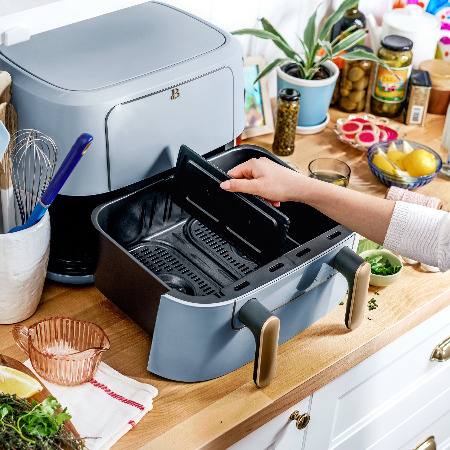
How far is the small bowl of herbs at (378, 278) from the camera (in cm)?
184.5
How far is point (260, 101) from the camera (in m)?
2.145
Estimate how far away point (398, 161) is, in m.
2.070
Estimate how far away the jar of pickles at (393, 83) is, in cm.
221.7
